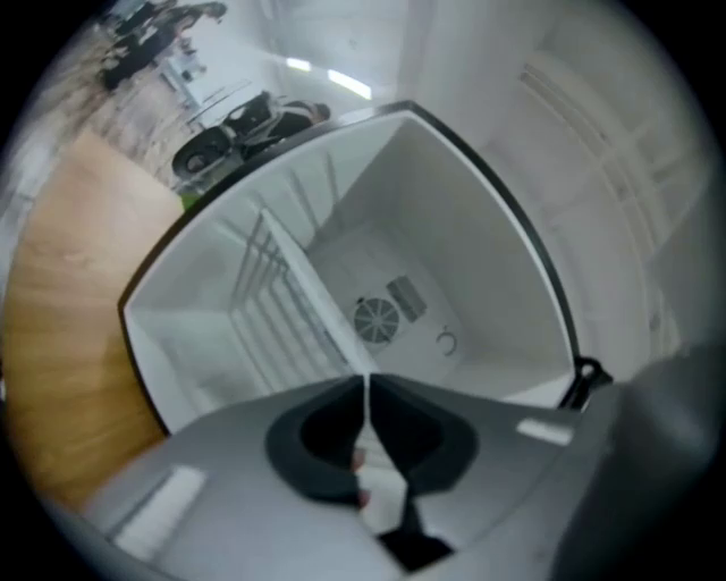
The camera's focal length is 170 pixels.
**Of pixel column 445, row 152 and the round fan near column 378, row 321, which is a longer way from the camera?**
The round fan near column 378, row 321.

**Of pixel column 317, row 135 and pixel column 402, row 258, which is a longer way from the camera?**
Pixel column 402, row 258.

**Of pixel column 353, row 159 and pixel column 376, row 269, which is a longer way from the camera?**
Pixel column 376, row 269.

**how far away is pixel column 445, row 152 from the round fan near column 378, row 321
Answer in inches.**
About 10.2 inches.

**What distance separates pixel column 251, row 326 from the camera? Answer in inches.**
About 11.3 inches.

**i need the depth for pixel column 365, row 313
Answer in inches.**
About 11.6 inches.

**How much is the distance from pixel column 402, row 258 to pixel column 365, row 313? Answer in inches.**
About 5.0 inches.

